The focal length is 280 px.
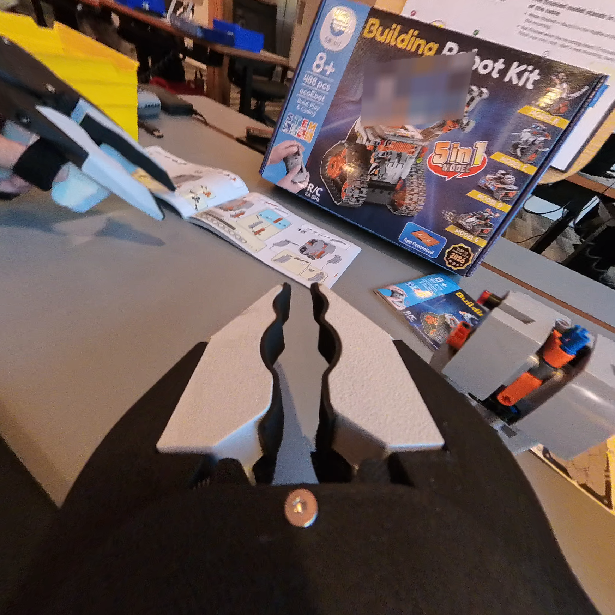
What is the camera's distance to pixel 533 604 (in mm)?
40

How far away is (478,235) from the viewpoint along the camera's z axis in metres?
0.335

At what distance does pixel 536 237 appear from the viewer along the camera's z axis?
2.898m

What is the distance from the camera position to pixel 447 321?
310mm

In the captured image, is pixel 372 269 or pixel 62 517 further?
pixel 372 269

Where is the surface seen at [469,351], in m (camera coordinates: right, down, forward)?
(0.083, 0.023, 0.144)

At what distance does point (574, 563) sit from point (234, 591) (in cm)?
24.4

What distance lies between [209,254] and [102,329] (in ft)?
0.408

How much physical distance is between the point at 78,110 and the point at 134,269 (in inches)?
5.88

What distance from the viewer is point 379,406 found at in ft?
0.239

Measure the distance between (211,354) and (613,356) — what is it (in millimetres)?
167

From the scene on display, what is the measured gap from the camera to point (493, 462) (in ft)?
0.198

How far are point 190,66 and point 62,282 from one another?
4896mm

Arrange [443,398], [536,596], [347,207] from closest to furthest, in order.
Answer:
[536,596] < [443,398] < [347,207]

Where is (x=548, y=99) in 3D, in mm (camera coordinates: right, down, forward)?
(247, -211, 292)

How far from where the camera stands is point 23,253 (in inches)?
9.30

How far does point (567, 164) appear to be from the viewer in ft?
1.155

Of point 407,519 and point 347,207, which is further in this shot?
point 347,207

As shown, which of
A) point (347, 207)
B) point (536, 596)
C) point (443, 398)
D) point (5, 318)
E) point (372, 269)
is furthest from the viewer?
point (347, 207)

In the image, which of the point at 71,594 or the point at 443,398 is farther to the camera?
the point at 443,398

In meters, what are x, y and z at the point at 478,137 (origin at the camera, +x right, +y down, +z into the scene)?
(0.191, -0.188, 0.318)

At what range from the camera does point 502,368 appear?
0.137 m

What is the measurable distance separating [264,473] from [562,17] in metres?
0.557
